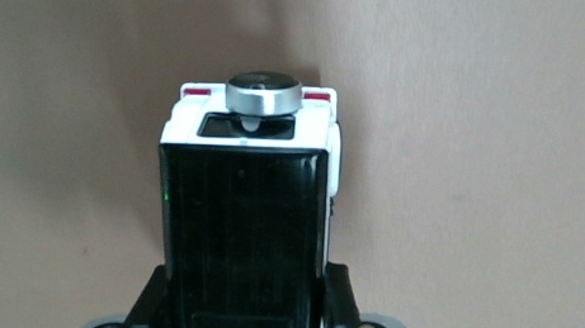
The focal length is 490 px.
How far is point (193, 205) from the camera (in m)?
0.124
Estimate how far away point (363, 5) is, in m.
0.155
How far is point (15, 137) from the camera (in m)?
0.167
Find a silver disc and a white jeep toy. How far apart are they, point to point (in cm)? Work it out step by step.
Silver disc: at (263, 94), depth ≈ 12.7 cm
White jeep toy: at (250, 213), depth ≈ 12.4 cm
Gap across the image ≈ 3.0 cm
Depth gap = 12.7 − 12.4 = 0.3 cm
Straight-line distance = √(gap across the image² + depth gap²) = √(3.0² + 0.3²) = 3.0 cm
